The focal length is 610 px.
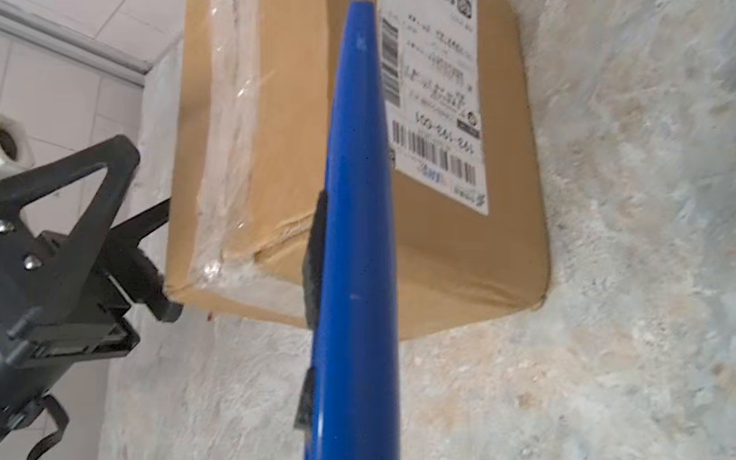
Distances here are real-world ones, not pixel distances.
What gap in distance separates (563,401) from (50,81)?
793 millimetres

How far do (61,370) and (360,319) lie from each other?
274 millimetres

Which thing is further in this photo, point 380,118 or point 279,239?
point 279,239

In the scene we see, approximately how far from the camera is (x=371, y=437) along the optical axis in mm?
84

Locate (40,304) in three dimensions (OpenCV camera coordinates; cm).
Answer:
(-13.7, 2.9, 24.7)

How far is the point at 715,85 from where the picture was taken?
0.942ft

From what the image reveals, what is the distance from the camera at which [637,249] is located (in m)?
0.298

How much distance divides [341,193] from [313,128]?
14.5cm

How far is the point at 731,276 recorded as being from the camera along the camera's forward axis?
26.6 centimetres

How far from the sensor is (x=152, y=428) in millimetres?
619

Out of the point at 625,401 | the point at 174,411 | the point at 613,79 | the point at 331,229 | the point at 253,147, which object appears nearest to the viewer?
the point at 331,229

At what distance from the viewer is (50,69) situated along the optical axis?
2.699 feet

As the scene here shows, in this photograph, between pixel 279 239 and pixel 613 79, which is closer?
pixel 279 239

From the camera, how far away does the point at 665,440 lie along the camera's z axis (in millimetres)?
272

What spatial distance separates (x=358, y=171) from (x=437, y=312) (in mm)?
231

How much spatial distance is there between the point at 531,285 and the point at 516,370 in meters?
0.048

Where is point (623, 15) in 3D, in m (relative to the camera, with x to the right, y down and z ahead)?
(0.135, -0.106, 0.328)

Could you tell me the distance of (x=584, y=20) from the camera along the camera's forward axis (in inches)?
13.58

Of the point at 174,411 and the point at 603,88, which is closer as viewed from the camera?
the point at 603,88

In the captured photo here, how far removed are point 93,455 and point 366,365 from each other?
80.3cm

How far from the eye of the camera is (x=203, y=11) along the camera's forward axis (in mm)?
322

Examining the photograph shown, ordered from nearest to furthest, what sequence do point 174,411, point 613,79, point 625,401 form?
point 625,401
point 613,79
point 174,411

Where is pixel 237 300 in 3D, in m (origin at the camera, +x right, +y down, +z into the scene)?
(-0.063, 0.032, 0.285)
